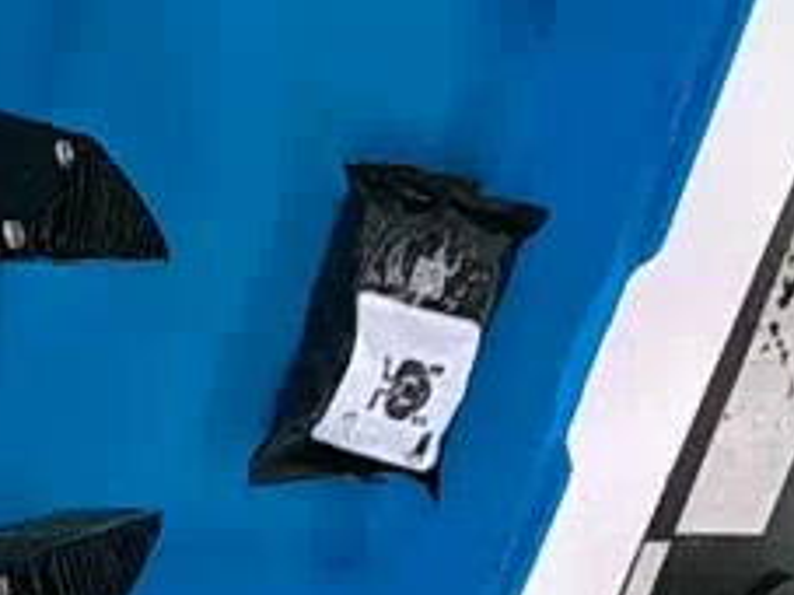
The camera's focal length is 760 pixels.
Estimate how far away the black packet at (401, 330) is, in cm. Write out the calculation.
Actual size ≈ 12.1 cm
Opposite edges: (354, 477), (451, 177)
Size in the image = √((451 − 354)² + (477 − 177)²) = 315 px
Distance from the camera = focal length × actual size / size in the image = 760 × 12.1 / 315 = 29.2 cm
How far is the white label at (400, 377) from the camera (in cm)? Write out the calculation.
Actual size ≈ 6.0 cm
Opposite edges: (374, 456), (423, 309)
Size in the image = √((423 − 374)² + (456 − 309)²) = 155 px
Distance from the camera = focal length × actual size / size in the image = 760 × 6.0 / 155 = 29.4 cm
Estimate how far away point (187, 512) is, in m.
0.304
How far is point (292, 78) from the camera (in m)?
0.263
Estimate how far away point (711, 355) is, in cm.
45.8
